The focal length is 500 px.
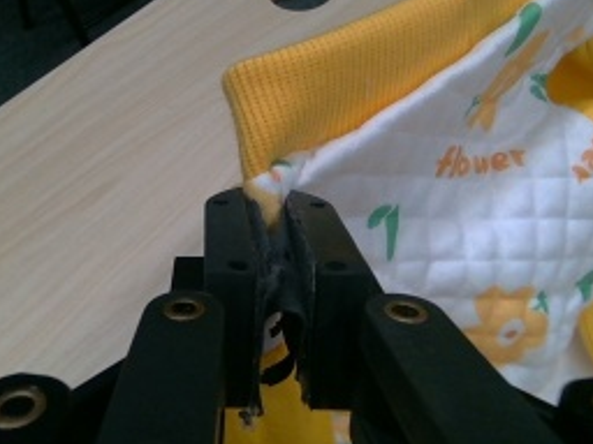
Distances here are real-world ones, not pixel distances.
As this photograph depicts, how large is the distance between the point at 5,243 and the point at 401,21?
0.258 meters

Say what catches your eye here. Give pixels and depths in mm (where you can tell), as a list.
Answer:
- orange ribbed band [357,70]
- cloth [476,195]: 143 mm

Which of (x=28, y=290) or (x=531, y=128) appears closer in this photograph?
(x=531, y=128)

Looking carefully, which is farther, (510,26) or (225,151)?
(225,151)

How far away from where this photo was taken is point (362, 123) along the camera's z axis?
11.3 centimetres

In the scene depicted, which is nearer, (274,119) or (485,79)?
(274,119)

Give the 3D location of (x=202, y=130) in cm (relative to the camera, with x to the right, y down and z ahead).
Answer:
(-6.0, -5.8, 31.4)

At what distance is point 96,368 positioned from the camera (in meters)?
0.238

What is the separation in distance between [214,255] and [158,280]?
19.0 cm

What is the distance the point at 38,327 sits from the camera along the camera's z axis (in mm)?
247

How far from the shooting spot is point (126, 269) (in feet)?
0.868

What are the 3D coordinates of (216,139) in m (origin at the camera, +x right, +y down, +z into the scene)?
(-0.050, -0.051, 0.309)

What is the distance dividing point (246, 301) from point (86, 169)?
0.834 feet

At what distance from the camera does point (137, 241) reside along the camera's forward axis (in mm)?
273

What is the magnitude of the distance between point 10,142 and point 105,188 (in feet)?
0.274

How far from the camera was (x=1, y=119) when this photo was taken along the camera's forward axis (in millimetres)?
321

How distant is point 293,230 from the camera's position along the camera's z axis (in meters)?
0.096

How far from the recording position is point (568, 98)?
0.556 ft
